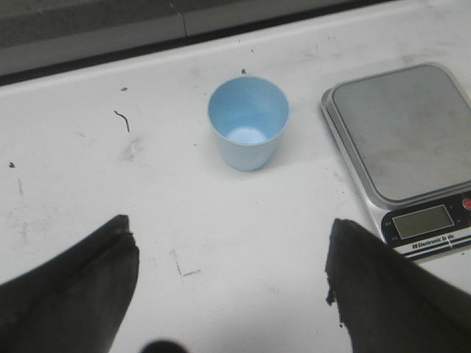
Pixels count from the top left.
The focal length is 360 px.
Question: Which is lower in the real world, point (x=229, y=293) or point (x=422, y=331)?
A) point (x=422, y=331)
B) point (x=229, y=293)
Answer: B)

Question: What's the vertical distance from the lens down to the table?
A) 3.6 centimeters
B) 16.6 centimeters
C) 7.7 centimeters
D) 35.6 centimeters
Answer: D)

